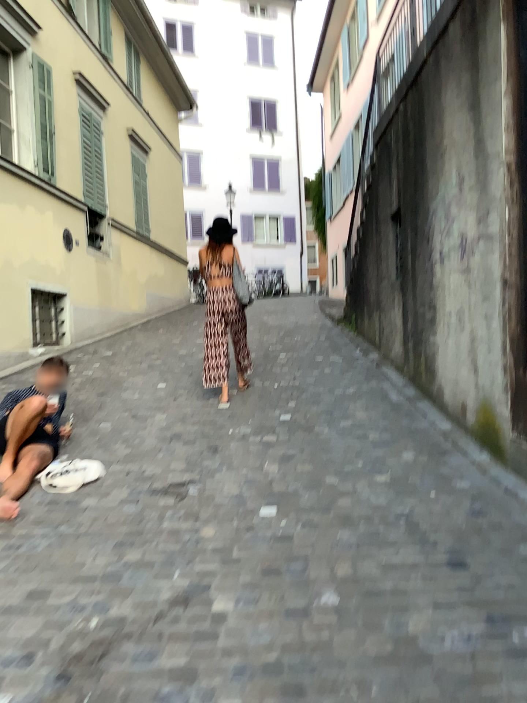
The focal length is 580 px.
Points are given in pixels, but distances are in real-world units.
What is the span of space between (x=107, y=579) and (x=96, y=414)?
2.50 m

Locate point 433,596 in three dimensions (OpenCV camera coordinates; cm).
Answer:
(68, 100, 232)

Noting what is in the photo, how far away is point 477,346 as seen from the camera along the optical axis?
12.5 feet

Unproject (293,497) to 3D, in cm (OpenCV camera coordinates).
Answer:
(18, 86, 328)

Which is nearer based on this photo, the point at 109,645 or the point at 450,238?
the point at 109,645

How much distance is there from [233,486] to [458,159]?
277 centimetres

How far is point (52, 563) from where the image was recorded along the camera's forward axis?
2555 millimetres

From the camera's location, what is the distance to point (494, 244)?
3564 millimetres

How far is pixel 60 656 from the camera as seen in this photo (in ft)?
6.37

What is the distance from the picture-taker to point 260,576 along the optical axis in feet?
8.03

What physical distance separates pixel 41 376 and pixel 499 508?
10.1ft

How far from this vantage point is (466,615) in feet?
7.18

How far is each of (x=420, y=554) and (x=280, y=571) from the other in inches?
25.9

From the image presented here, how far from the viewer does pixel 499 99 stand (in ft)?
11.0

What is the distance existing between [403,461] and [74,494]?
6.72ft

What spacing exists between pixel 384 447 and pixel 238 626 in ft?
7.20

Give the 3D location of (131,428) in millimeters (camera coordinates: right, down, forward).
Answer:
(-995, 644, 4449)

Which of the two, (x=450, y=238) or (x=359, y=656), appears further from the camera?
(x=450, y=238)

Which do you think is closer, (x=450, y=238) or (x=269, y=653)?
(x=269, y=653)

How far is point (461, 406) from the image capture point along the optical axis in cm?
410

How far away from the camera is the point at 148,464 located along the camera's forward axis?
3746 millimetres
